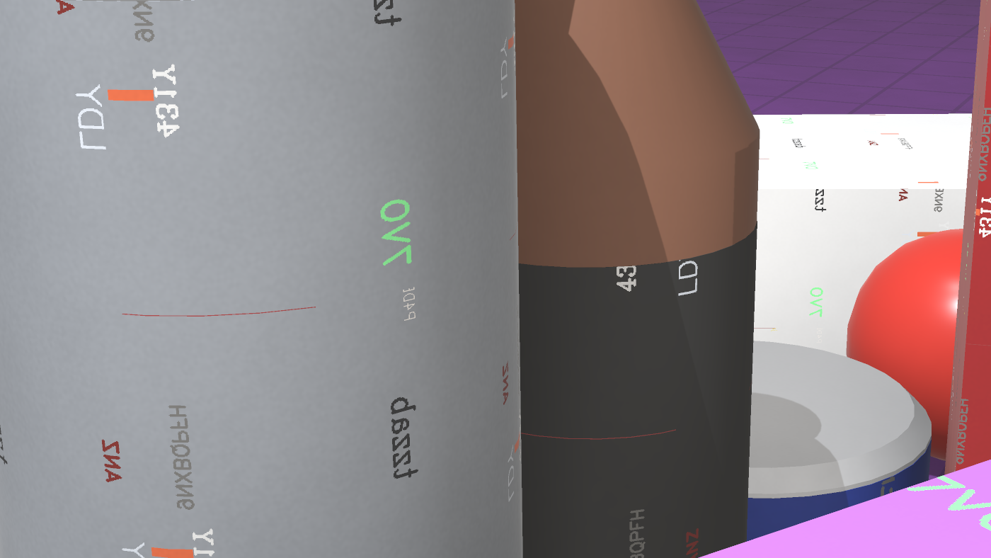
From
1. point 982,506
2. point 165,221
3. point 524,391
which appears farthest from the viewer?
point 524,391

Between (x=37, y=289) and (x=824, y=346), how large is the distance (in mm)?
313

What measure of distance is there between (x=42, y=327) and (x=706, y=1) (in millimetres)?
1078

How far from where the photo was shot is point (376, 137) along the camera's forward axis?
0.604ft

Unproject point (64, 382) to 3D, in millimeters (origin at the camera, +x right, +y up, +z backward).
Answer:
(-53, -13, -191)

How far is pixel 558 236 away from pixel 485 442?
0.168 ft

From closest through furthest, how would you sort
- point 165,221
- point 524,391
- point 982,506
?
point 165,221 < point 982,506 < point 524,391

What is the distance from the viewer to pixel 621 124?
9.76 inches

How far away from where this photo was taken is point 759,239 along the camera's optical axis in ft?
1.49

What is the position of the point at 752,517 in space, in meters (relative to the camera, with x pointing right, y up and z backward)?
(0.053, -0.049, -0.325)

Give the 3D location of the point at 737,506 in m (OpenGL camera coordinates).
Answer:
(0.043, -0.041, -0.281)

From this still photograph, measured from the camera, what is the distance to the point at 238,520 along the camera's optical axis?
0.19 metres

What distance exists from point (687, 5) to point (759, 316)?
21.3 centimetres

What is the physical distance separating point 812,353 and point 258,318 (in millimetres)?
230

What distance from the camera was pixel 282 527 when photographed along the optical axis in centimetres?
19.3

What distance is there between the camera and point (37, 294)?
0.19 meters

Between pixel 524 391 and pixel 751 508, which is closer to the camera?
pixel 524 391

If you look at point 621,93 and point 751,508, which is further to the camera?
point 751,508

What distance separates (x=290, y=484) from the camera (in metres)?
0.19

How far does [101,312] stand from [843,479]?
0.616 feet

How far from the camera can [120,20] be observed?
0.17 meters

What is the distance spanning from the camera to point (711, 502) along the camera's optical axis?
10.74 inches

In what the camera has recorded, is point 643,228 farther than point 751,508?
No
